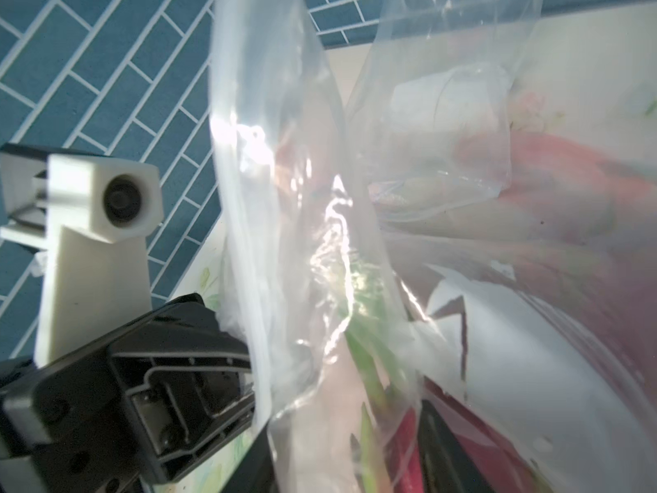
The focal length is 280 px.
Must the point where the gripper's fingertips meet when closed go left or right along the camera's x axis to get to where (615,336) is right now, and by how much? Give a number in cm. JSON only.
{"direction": "right", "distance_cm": 19.8}

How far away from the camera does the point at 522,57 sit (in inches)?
12.25

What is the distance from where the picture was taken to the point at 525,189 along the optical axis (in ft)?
0.837

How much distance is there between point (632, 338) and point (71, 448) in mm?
313

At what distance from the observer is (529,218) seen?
0.243 metres

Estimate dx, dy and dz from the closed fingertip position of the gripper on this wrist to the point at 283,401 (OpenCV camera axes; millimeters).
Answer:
(-23, -2, 5)

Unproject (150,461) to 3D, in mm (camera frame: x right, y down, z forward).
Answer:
(-73, 83, 116)

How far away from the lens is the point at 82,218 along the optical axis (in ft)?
0.357

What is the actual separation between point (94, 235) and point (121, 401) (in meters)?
0.062

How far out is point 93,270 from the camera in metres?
0.120

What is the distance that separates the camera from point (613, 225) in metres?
0.207

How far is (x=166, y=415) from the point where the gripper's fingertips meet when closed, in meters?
0.079

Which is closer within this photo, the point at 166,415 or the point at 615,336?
the point at 166,415

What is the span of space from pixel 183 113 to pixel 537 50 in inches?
21.13

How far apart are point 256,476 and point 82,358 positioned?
0.086 m

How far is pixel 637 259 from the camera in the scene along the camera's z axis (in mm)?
191

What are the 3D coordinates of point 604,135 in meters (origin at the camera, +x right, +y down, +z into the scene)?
(0.249, -0.093, 0.235)

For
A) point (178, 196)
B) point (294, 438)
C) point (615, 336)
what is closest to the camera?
point (294, 438)

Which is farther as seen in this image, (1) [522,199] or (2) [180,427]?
(1) [522,199]

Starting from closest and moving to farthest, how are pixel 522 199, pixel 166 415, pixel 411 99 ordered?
pixel 166 415
pixel 522 199
pixel 411 99

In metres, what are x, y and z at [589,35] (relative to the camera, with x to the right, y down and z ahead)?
(0.274, -0.207, 0.278)

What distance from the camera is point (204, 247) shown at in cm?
52.7

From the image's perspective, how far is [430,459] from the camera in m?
0.071

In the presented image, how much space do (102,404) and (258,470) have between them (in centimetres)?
8.2

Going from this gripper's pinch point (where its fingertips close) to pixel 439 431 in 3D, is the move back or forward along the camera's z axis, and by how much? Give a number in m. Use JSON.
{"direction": "back", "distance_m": 0.019}

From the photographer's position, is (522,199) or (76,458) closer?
(76,458)
